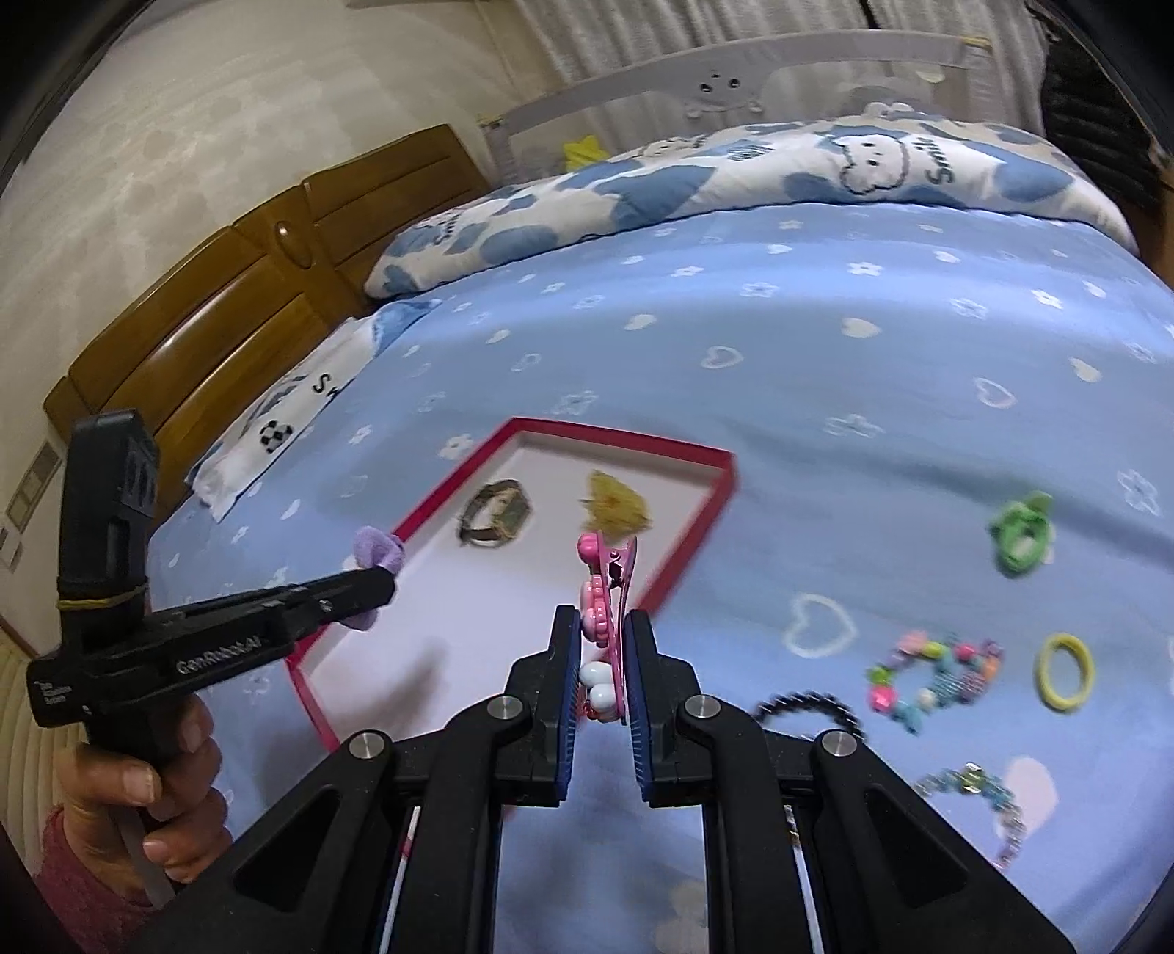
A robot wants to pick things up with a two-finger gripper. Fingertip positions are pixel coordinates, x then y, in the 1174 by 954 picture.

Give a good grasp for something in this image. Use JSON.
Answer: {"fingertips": [[451, 548], [535, 483]]}

